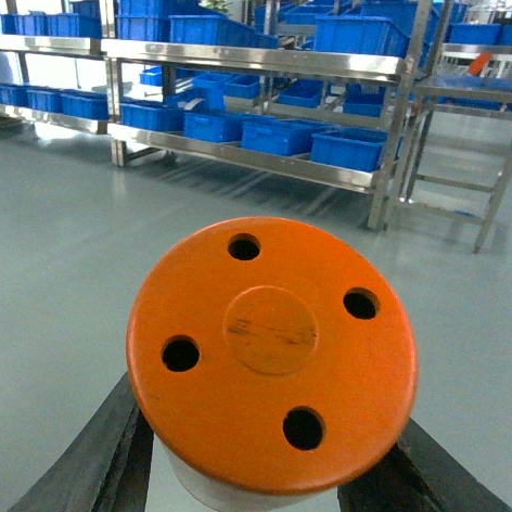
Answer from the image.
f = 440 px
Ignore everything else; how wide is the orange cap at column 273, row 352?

Around 43 millimetres.

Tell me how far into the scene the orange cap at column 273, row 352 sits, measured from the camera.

Around 65 millimetres.

